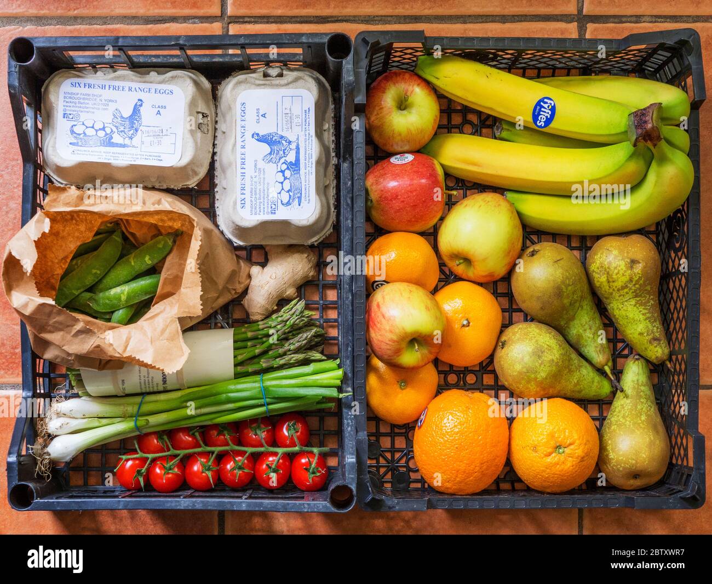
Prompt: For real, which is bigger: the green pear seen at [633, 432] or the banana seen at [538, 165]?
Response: banana

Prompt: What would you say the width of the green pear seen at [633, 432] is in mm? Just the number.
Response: 57

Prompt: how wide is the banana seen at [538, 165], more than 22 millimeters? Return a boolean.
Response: true

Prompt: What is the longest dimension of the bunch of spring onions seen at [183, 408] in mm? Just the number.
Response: 262

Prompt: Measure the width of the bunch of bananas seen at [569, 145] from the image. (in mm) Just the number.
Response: 139

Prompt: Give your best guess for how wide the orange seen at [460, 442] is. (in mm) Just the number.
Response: 85

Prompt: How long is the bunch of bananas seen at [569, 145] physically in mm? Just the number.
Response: 261

